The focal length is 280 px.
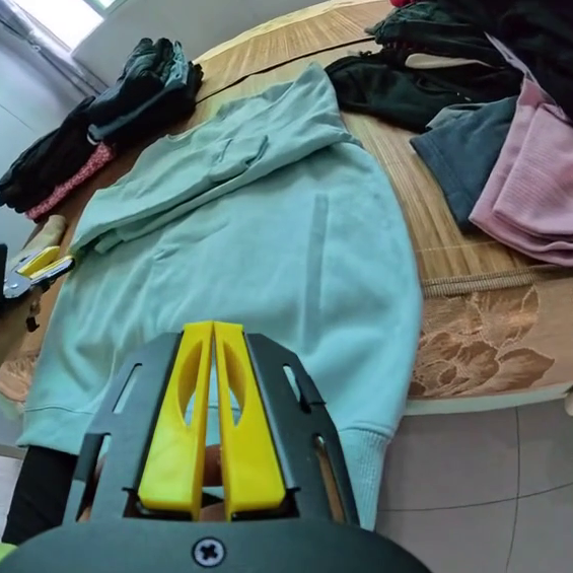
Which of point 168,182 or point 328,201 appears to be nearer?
point 328,201

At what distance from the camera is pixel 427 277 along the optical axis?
205 mm

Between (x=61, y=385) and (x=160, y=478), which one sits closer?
(x=160, y=478)

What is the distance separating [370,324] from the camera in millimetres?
196

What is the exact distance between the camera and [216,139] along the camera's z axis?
1.465 feet

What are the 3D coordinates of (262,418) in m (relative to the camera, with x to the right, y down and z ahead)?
(-0.006, 0.036, 0.073)

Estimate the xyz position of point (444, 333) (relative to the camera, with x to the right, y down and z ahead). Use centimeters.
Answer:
(12.3, 3.0, 20.4)

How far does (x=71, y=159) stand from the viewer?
0.627 meters

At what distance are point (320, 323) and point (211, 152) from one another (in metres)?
0.332

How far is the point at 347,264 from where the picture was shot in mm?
228

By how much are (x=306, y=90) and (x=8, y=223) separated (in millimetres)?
1623

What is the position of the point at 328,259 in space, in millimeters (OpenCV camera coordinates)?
(34, -23, 237)

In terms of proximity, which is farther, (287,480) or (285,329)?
(285,329)

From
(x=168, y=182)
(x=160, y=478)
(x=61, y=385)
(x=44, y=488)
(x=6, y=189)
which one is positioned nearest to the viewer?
(x=160, y=478)

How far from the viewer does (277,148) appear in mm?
320

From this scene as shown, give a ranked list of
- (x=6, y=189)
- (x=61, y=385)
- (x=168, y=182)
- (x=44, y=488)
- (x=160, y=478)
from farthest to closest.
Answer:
(x=6, y=189) → (x=168, y=182) → (x=61, y=385) → (x=44, y=488) → (x=160, y=478)

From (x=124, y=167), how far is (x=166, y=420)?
745 mm

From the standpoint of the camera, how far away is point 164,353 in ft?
0.292

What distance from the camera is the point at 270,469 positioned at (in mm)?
60

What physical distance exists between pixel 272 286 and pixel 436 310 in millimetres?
132

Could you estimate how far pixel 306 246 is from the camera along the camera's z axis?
0.248 metres

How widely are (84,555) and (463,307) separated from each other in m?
0.242

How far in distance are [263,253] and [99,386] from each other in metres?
0.255
